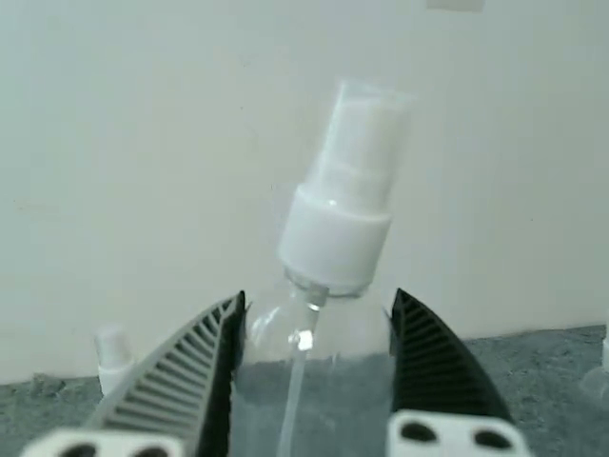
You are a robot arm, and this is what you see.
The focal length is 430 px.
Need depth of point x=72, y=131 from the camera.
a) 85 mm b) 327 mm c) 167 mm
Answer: b
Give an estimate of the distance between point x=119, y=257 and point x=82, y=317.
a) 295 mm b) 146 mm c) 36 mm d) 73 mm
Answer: d
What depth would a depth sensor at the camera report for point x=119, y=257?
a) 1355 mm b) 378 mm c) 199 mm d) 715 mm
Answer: b
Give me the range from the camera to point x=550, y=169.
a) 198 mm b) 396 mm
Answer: b
